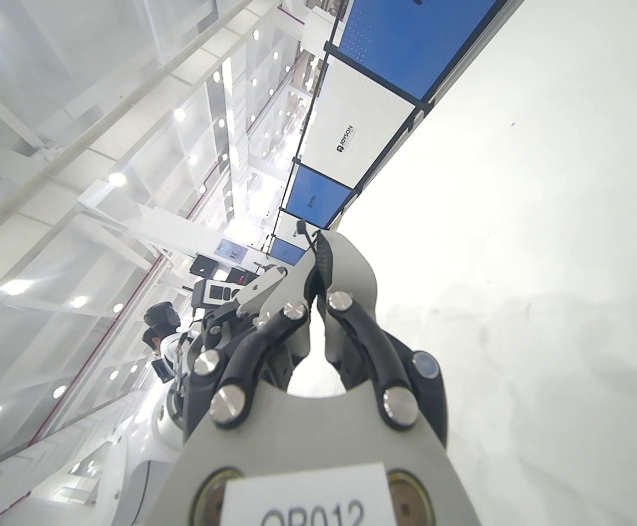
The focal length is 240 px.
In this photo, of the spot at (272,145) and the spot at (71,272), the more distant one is the spot at (272,145).
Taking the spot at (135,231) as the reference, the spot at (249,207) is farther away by 1.99 m.
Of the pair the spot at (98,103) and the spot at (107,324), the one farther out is the spot at (107,324).
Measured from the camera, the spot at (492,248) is 0.17 m away.
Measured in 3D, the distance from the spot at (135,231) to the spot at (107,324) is 2.88 m.
